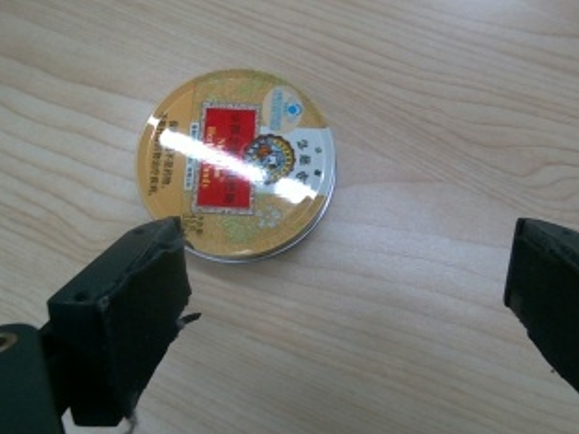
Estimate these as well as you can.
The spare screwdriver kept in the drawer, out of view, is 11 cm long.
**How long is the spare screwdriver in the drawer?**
The spare screwdriver is 11 cm long.

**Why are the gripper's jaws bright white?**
They aren't white; they're black.

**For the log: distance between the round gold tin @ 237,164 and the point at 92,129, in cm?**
7.2

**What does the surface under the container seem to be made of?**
Wood or wood-look laminate

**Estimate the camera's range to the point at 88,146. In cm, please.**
16.9

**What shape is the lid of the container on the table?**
Round

